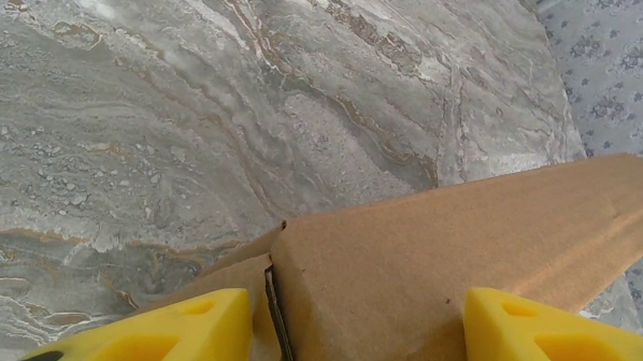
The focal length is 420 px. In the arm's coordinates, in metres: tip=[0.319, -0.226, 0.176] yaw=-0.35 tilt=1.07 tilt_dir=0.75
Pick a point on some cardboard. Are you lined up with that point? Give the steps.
Cardboard: at (373, 277)
Spot straight below the gripper: (355, 312)
Error right in the image ≈ 0.005 m
Error up in the image ≈ 0.008 m
Image right, in the arm's axes = (cos(yaw), sin(yaw)) = (cos(-0.35), sin(-0.35)) = (0.939, -0.343)
Image up, in the arm's axes = (-sin(yaw), cos(yaw)) = (0.343, 0.939)
Move = error right × image right + error up × image up = 0.005 × (0.939, -0.343) + 0.008 × (0.343, 0.939) = (0.007, 0.006) m
Target = tip + move = (0.319, -0.226) + (0.007, 0.006) = (0.326, -0.220) m
Length of the move = √(0.007² + 0.006²) = 0.009 m
Lined up (within 0.02 m)? 0.009 < 0.02, so yes
